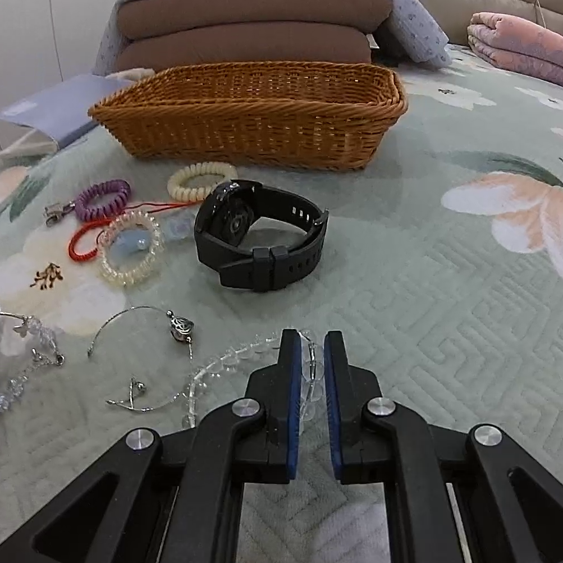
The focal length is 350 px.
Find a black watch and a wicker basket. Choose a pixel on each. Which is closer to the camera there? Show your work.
Black watch: at (236, 204), depth ≈ 18.7 cm
Wicker basket: at (320, 115), depth ≈ 22.7 cm
Depths: 18.7 < 22.7
Closer to the camera: black watch
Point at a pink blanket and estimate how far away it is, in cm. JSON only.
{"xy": [504, 32], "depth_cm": 89.6}
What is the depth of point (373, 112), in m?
0.218
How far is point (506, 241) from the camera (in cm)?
20.7
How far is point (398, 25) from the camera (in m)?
0.619
